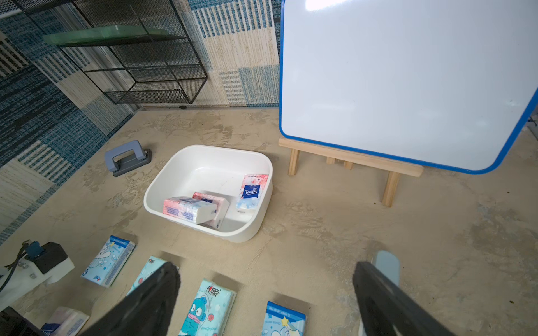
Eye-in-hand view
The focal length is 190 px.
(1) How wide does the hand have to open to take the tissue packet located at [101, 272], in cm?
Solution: roughly 5.1 centimetres
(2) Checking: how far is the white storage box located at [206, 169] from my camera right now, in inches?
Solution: That's 18.5 inches.
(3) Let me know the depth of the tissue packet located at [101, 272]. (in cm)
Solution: Depth: 33.6 centimetres.
